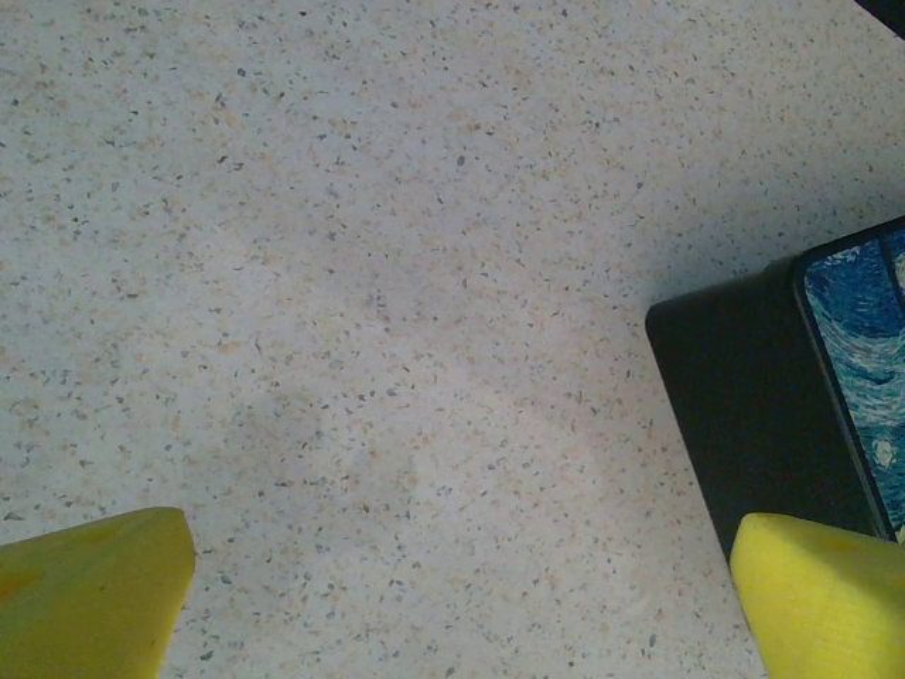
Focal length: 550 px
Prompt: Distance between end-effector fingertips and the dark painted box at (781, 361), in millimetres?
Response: 161 mm

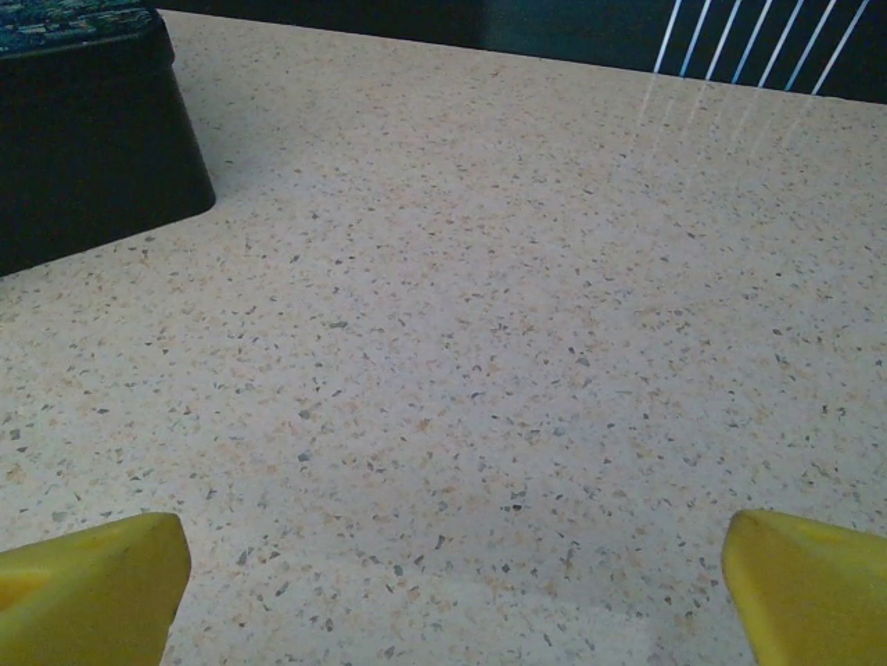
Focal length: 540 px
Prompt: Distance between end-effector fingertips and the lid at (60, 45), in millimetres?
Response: 224 mm

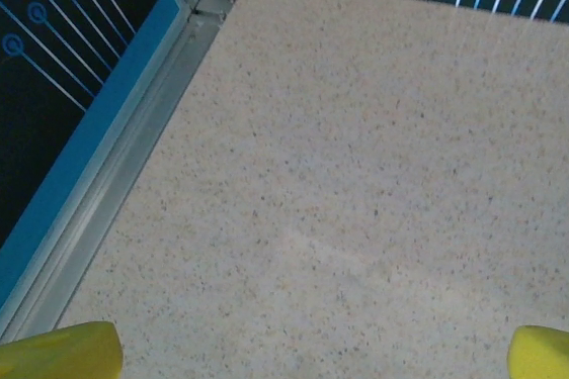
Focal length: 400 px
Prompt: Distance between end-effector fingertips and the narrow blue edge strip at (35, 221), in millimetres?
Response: 396 mm

